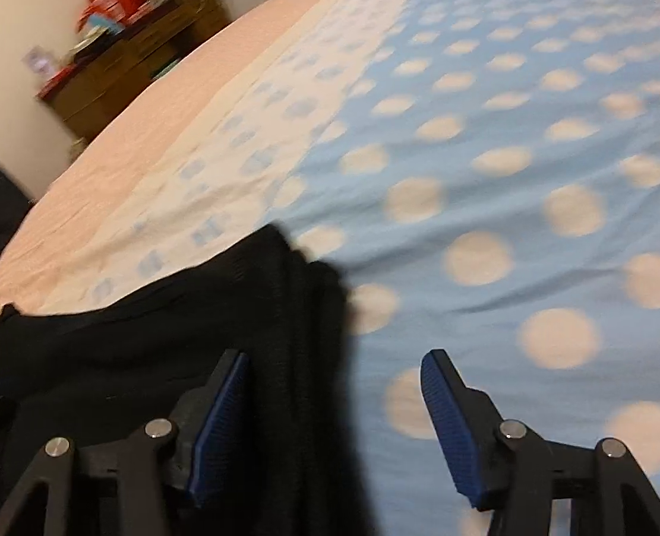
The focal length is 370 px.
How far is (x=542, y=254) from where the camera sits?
0.14 m

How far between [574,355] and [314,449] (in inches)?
4.11

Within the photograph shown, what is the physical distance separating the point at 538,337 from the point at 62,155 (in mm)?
2370

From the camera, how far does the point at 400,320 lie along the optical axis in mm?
154

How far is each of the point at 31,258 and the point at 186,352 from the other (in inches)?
14.78

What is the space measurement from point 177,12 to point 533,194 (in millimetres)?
2280

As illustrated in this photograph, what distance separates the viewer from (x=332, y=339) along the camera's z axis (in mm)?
154

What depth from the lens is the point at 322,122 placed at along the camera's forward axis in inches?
10.91

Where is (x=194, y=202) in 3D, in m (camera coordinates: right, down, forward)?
(-0.108, -0.052, 0.273)

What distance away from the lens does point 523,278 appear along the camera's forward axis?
0.14 m

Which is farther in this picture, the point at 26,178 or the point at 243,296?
the point at 26,178

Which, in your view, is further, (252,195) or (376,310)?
(252,195)

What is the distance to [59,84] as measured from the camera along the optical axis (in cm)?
130.9

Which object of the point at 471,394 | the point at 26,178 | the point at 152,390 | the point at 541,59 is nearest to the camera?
the point at 471,394

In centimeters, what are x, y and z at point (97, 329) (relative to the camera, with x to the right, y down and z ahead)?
(-13.3, 3.6, 17.7)

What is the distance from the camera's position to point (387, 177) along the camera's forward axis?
21.1 cm

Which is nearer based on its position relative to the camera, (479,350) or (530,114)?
(479,350)

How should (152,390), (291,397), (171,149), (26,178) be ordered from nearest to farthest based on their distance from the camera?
1. (291,397)
2. (152,390)
3. (171,149)
4. (26,178)

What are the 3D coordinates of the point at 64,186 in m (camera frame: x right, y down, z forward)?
(-0.439, -0.133, 0.474)

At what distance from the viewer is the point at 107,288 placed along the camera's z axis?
9.95 inches

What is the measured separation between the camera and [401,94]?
26.5cm

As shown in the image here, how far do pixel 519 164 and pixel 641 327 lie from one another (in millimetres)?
113

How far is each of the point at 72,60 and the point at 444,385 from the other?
2.06 m
